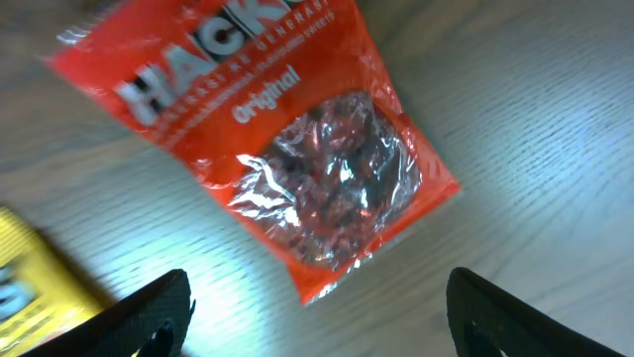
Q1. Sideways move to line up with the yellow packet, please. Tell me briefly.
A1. About 12.3 cm left.

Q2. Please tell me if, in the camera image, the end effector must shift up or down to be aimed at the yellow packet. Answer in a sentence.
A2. I'd say down.

